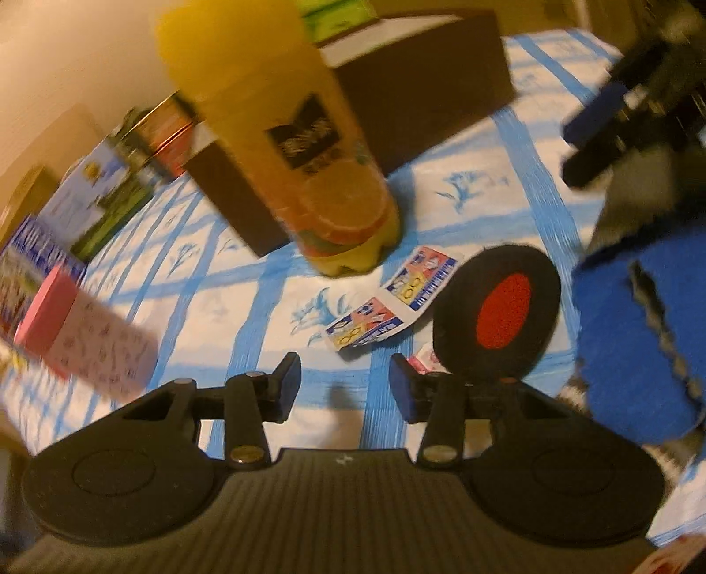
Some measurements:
Q1. Under 100 mm from the camera, the spot at pixel <548, 323>?
A1. No

Q2. how much further is the spot at pixel <218, 412> than the spot at pixel <155, 424> from the cam
(Unit: mm)
A2. ~26 mm

Q3. The spot at pixel <510, 434> vs the spot at pixel <347, 383>: is the first one farther from the camera?
A3. No

